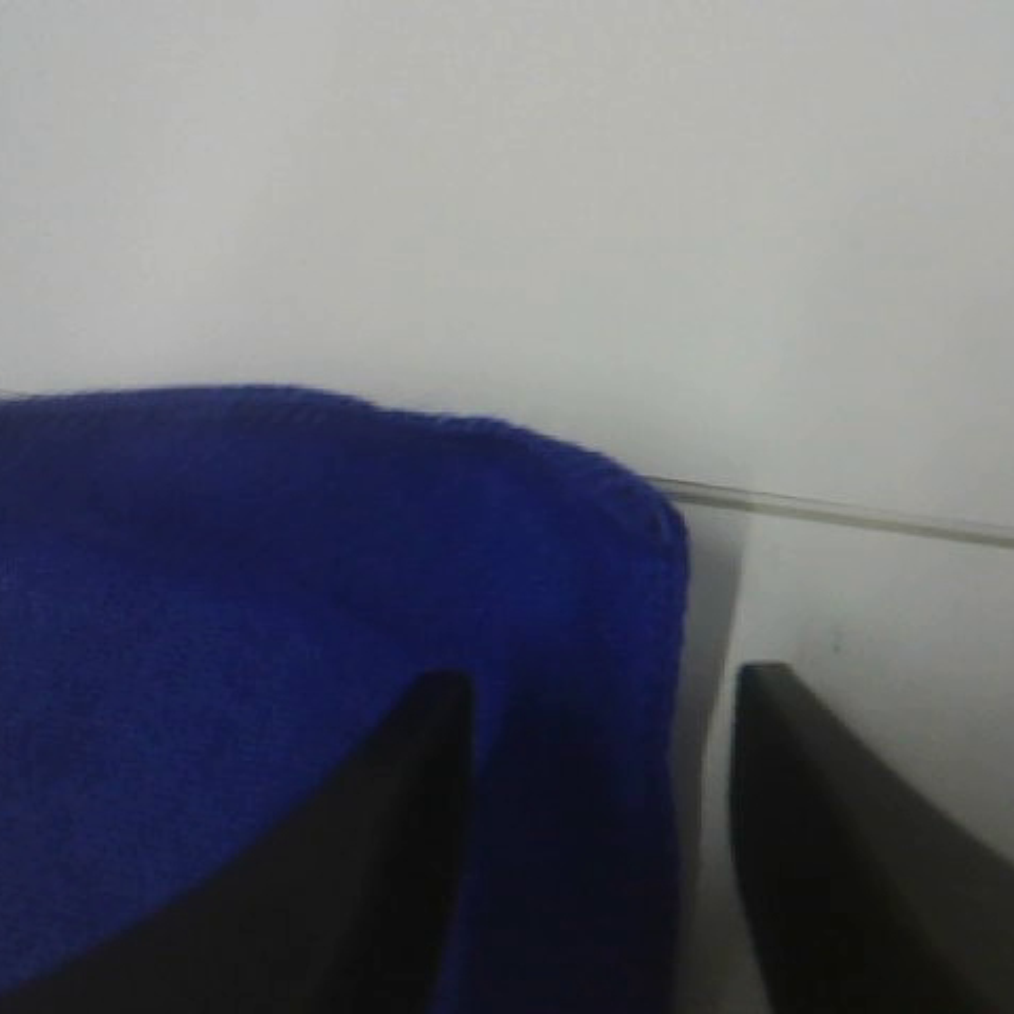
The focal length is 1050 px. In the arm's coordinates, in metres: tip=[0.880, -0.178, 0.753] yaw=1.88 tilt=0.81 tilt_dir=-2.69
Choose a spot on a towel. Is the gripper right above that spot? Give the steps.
Towel: pixel (237, 636)
Where the gripper would land: (616, 776)
Error right in the picture ≈ -0.055 m
Error up in the picture ≈ 0.022 m
Picture right, in the arm's axes = (cos(yaw), sin(yaw)) = (cos(1.88), sin(1.88)) = (-0.304, 0.953)
Picture up, in the arm's axes = (-sin(yaw), cos(yaw)) = (-0.953, -0.304)
Move = error right * picture right + error up * picture up = -0.055 * (-0.304, 0.953) + 0.022 * (-0.953, -0.304) = (-0.004, -0.059) m
Target = tip + move = (0.880, -0.178) + (-0.004, -0.059) = (0.876, -0.237) m
Length of the move = sqrt((-0.004)^2 + (-0.059)^2) = 0.059 m
Lined up (within 0.02 m)? 0.059 >= 0.02, so no
